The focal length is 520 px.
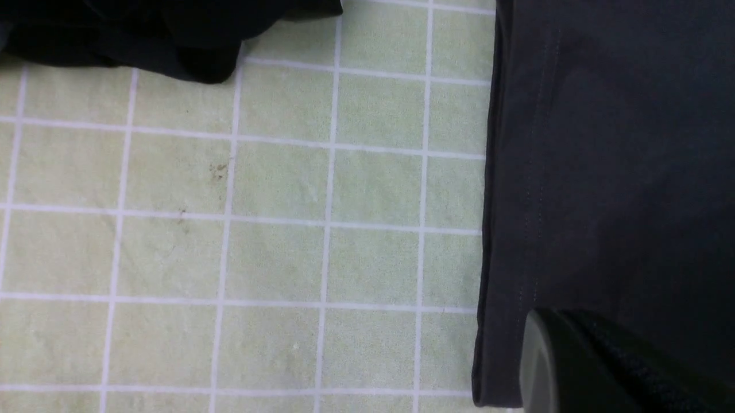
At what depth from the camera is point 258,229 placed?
0.249 metres

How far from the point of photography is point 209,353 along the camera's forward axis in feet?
0.788

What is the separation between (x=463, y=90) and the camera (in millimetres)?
272

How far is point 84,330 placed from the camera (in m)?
0.234

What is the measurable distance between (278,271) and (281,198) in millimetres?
35

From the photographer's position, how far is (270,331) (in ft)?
0.804

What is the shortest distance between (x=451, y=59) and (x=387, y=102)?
0.042 metres

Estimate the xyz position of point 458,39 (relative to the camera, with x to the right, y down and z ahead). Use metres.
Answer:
(0.047, -0.091, 0.274)

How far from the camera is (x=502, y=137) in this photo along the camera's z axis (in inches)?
10.14

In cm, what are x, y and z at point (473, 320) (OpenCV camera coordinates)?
(5.2, 5.4, 26.0)

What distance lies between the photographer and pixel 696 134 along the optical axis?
27.7 centimetres

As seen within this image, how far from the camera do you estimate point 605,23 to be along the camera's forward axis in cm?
27.1

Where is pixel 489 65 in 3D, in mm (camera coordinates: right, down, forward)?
(63, -78, 276)

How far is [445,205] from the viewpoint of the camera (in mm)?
264

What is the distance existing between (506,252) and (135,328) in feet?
0.584

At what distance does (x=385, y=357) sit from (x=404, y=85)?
137 mm

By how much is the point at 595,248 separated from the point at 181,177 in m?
0.207

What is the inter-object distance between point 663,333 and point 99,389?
270 millimetres

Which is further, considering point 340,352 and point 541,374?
point 340,352

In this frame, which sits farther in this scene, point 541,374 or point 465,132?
point 465,132

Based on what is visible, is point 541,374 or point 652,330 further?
point 652,330
